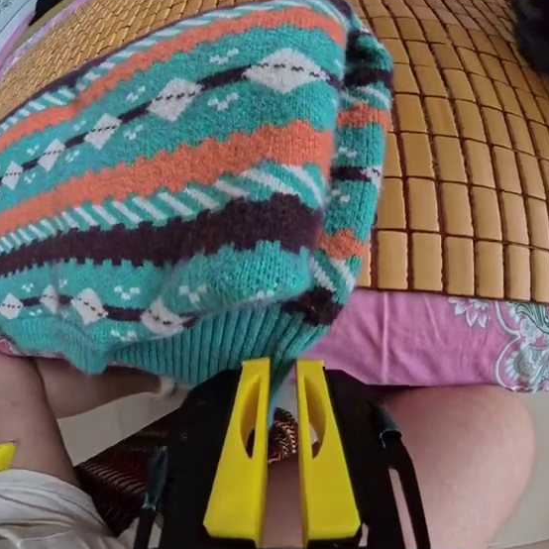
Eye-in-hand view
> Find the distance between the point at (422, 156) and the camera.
The distance from the camera to the point at (422, 156) is 203 millimeters.
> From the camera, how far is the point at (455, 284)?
From where the picture was taken, the point at (455, 284) is about 182 millimeters away.
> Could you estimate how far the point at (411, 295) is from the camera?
Measured from the camera, the point at (411, 295) is 193 millimeters away.
